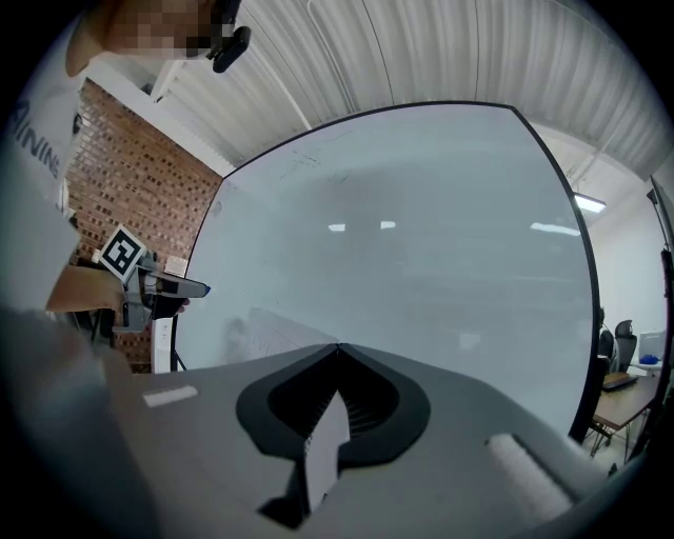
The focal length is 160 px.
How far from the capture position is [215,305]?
1.186ft

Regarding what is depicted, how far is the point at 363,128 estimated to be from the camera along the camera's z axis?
1.047ft

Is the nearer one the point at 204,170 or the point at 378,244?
the point at 378,244

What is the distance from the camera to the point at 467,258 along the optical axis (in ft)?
0.574

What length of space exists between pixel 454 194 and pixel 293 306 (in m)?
0.317

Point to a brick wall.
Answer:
[138, 180]

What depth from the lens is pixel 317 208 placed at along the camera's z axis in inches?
11.68

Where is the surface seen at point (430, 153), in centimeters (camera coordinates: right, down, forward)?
(16.9, -21.2, 23.4)

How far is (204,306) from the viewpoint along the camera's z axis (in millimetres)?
389

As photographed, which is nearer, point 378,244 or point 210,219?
point 378,244

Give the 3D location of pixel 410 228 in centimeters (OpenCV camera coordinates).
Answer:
(10.3, -5.6, 21.6)

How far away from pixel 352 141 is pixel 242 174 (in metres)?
0.480

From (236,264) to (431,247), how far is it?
41.7cm

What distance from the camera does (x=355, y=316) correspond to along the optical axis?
21.4 centimetres

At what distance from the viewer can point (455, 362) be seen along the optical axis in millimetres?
150

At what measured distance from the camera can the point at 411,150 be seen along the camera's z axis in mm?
251

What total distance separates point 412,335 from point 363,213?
0.196 m
